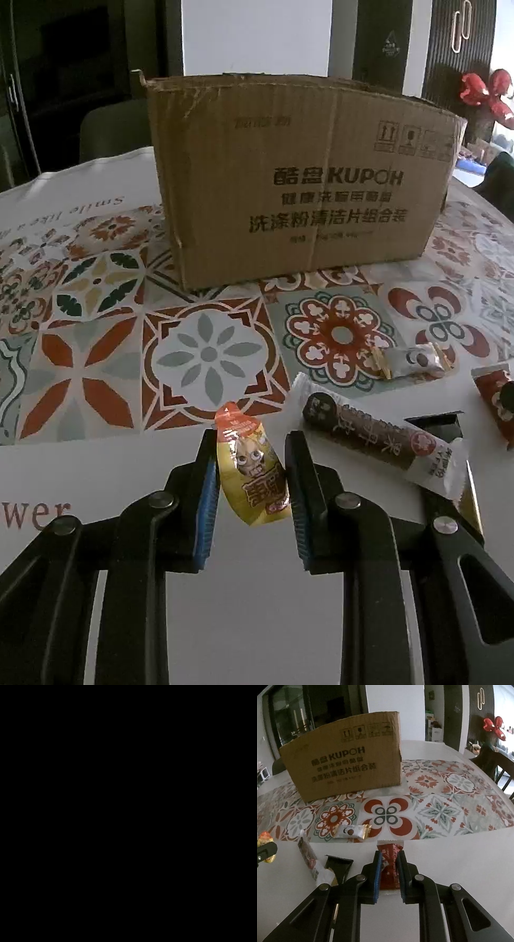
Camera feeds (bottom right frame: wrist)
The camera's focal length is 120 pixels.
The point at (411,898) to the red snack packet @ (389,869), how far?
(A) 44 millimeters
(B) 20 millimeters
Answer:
(A) 44 millimeters
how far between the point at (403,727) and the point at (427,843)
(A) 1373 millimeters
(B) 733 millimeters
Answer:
(A) 1373 millimeters
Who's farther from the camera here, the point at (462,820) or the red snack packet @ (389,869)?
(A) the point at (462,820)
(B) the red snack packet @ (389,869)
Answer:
(A) the point at (462,820)
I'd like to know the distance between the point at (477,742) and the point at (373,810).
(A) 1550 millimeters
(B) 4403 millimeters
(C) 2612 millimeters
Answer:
(C) 2612 millimeters
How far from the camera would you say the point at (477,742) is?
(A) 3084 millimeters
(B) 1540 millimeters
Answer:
(B) 1540 millimeters
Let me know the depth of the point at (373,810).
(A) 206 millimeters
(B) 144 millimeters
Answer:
(A) 206 millimeters
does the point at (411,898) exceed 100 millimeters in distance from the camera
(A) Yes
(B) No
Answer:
(B) No
